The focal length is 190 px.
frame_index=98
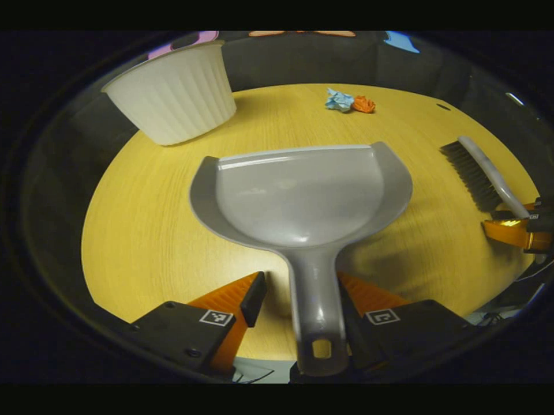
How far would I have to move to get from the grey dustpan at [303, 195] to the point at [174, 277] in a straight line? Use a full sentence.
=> The estimated distance from the point at [174, 277] to the grey dustpan at [303, 195] is 17.1 centimeters.
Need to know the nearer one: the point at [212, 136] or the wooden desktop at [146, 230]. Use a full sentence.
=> Of the point at [212, 136] and the wooden desktop at [146, 230], nearest the camera position is the wooden desktop at [146, 230].
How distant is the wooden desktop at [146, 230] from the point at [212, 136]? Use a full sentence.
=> The straight-line distance between the point at [212, 136] and the wooden desktop at [146, 230] is 22.1 centimeters.
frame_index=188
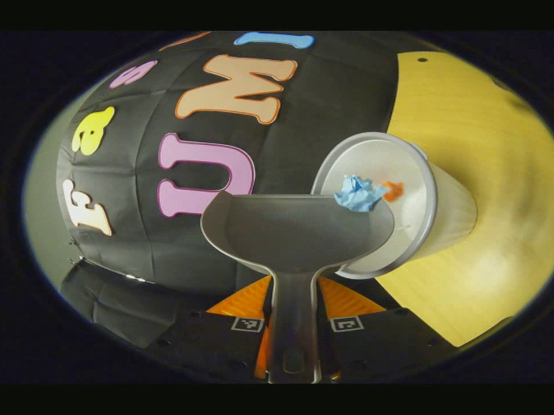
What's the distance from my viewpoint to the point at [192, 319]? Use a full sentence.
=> The camera is separated from the point at [192, 319] by 6.3 centimeters.
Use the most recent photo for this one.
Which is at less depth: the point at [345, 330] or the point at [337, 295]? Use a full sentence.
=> Looking at the point at [345, 330] and the point at [337, 295], what sits nearer the lens is the point at [345, 330].
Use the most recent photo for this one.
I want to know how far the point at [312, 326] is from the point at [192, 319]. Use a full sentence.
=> A string stretched from the point at [312, 326] to the point at [192, 319] would measure 5.8 centimeters.
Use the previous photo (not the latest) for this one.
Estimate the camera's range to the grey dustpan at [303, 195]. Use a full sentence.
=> The picture puts the grey dustpan at [303, 195] at a depth of 18.0 centimeters.
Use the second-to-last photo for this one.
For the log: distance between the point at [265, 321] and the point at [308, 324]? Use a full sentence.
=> A string stretched from the point at [265, 321] to the point at [308, 324] would measure 6.8 centimeters.
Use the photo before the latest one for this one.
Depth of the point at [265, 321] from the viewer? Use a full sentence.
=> In camera coordinates, the point at [265, 321] has a depth of 13.3 centimeters.
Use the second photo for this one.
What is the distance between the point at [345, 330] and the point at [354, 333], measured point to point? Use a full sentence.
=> In the real scene, the point at [345, 330] and the point at [354, 333] are separated by 0.4 centimeters, point to point.
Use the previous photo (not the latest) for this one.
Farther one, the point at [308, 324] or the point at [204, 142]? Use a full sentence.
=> Between the point at [308, 324] and the point at [204, 142], the object deeper in the scene is the point at [204, 142].
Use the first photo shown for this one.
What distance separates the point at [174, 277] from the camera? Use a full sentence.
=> The distance between the lens and the point at [174, 277] is 16.7 centimeters.
